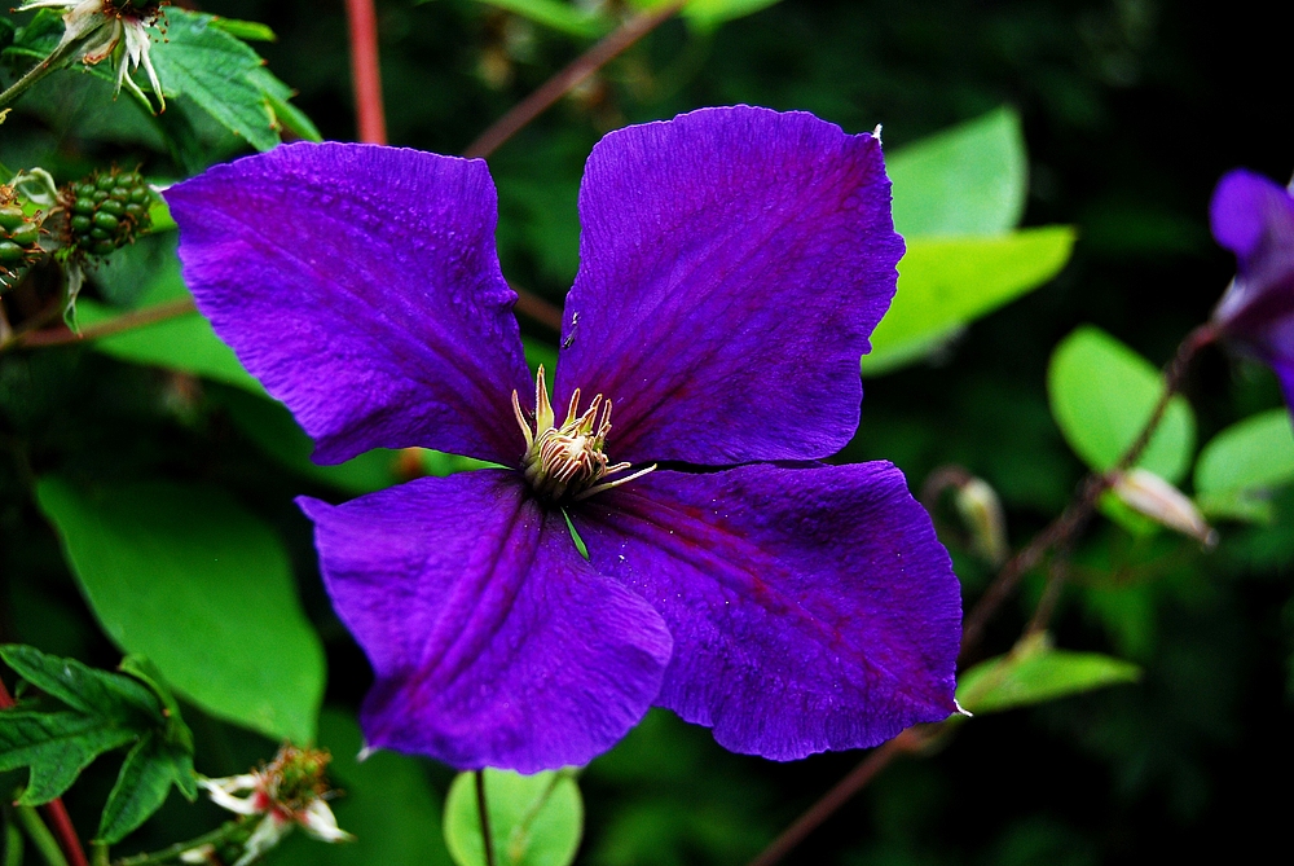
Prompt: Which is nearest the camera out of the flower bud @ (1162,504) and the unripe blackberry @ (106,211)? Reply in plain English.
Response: In the comparison between the flower bud @ (1162,504) and the unripe blackberry @ (106,211), the closer to the camera is the unripe blackberry.

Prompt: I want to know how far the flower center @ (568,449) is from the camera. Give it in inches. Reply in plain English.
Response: Looking through the camera, the flower center @ (568,449) is about 9in away.

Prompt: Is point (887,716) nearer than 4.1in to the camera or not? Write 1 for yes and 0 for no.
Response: 0

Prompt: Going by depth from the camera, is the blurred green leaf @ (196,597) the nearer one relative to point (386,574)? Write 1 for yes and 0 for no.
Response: 0

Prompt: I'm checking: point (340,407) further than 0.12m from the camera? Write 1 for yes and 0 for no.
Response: 1

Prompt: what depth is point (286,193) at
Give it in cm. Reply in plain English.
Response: Along the camera's viewing axis, point (286,193) is 21cm out.

